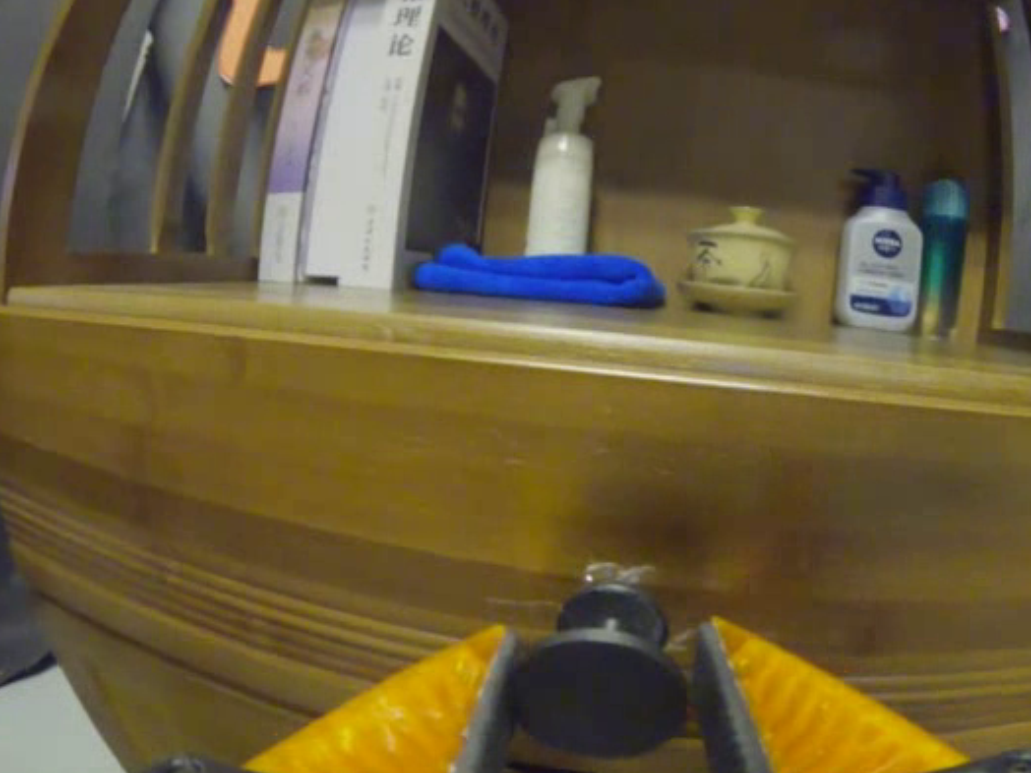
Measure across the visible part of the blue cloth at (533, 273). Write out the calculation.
Physical size ≈ 13.9 cm
Edge pixels: (422, 265), (660, 283)
Size in the image = √((660 − 422)² + (283 − 265)²) = 239 px
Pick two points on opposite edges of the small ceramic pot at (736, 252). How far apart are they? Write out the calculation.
Physical size ≈ 6.8 cm
Edge pixels: (692, 243), (792, 251)
Size in the image = √((792 − 692)² + (251 − 243)²) = 100 px
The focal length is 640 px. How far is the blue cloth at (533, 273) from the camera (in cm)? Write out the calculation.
Depth = focal length × physical size ÷ size in the image = 640 × 13.9 ÷ 239 = 37.2 cm
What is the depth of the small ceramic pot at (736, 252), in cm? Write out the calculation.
Depth = focal length × physical size ÷ size in the image = 640 × 6.8 ÷ 100 = 43.5 cm
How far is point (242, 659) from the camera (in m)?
0.162
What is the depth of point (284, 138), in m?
0.339
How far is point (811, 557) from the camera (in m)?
0.139
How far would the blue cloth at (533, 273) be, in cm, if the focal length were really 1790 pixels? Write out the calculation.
Depth = focal length × physical size ÷ size in the image = 1790 × 13.9 ÷ 239 = 104.1 cm
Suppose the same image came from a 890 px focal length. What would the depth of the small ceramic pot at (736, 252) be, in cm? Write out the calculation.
Depth = focal length × physical size ÷ size in the image = 890 × 6.8 ÷ 100 = 60.5 cm
